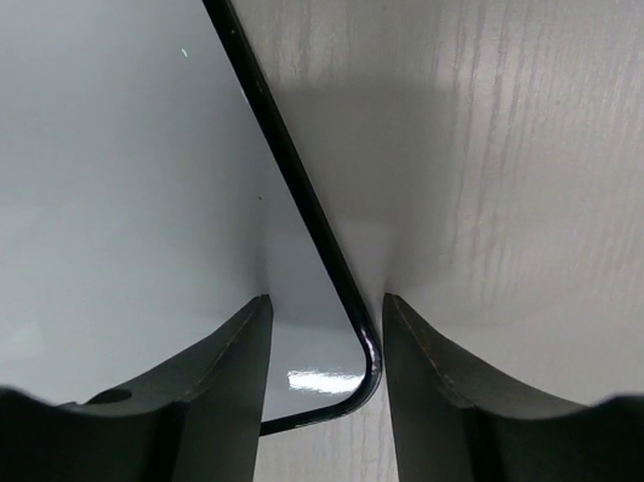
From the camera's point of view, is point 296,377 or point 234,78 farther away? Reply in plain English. Checking point 234,78 against point 296,377, the farther from the camera turns out to be point 296,377.
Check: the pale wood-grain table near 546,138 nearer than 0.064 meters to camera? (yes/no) no
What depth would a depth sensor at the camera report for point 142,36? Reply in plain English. As far as I can tell, point 142,36 is 0.124 meters from the camera.
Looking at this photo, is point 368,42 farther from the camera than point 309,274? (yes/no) no
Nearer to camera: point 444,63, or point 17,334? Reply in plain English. In the comparison between point 444,63 and point 17,334, the closer to the camera is point 444,63.
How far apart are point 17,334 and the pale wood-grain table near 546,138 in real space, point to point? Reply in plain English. Measured point to point, point 17,334 and the pale wood-grain table near 546,138 are 0.185 meters apart.
